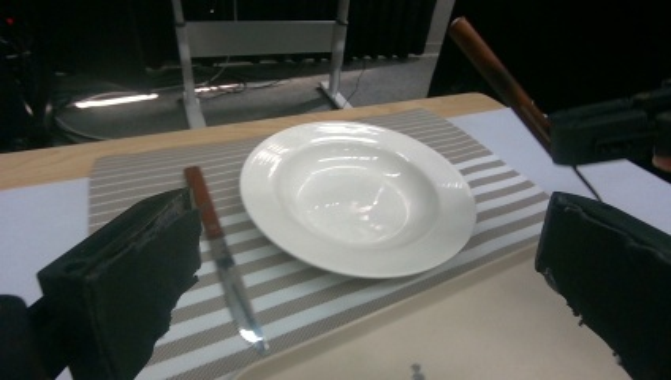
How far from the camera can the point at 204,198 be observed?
31.1 centimetres

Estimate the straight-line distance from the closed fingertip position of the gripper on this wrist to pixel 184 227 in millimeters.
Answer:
56

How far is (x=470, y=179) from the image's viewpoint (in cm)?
40.1

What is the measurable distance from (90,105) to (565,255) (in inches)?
77.77

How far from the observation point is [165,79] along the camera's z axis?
1857 mm

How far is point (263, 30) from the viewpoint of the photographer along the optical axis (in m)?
1.60

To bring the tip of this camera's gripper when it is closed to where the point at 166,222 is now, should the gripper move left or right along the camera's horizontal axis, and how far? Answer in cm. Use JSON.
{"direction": "left", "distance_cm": 4.6}

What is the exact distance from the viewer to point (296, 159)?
35.1 cm

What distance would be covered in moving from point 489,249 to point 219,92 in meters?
1.79

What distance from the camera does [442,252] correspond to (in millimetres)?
263

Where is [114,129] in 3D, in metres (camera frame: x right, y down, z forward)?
(-0.965, -0.270, 1.491)

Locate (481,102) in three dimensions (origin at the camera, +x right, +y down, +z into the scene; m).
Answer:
(0.268, -0.163, 0.629)

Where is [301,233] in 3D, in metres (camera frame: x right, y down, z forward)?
(-0.027, 0.033, 0.268)

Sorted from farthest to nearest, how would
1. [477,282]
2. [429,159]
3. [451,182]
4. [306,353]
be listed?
[429,159] → [451,182] → [477,282] → [306,353]

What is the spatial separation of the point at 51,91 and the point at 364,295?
1834mm

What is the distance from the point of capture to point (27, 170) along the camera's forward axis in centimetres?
35.0

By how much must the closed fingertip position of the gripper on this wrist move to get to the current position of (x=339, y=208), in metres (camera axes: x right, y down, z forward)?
(-0.006, 0.009, 0.213)

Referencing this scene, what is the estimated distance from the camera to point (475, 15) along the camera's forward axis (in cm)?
126.6

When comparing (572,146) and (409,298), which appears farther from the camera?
(409,298)

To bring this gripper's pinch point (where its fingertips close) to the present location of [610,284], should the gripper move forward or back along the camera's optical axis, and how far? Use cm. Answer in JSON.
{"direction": "back", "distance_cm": 4.5}

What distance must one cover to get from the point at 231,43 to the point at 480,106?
1338mm

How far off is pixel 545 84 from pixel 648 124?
98.1 cm

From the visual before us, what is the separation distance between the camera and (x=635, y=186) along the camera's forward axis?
1.429ft

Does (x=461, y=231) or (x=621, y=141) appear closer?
(x=621, y=141)

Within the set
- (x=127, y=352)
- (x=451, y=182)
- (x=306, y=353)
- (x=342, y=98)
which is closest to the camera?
(x=127, y=352)

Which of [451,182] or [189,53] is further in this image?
[189,53]

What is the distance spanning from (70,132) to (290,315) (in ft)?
5.39
